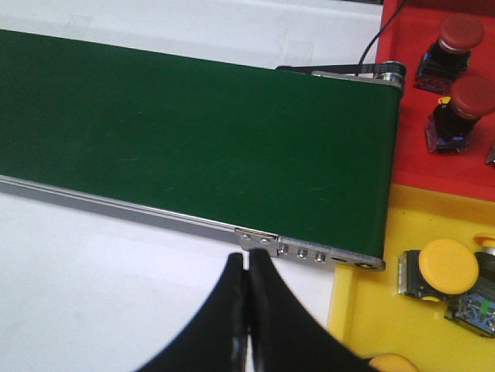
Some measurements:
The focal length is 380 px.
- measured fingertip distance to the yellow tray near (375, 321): 10 in
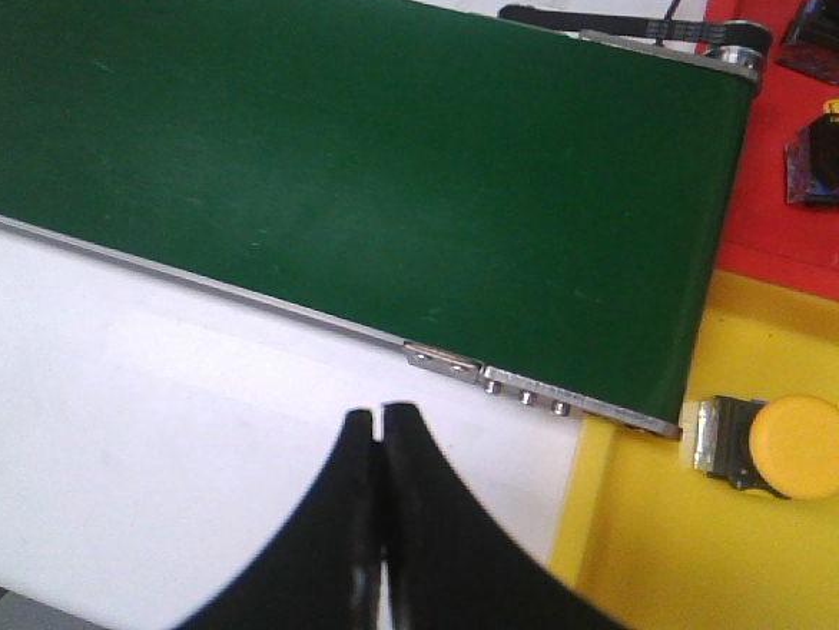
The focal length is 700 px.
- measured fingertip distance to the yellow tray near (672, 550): 10 in
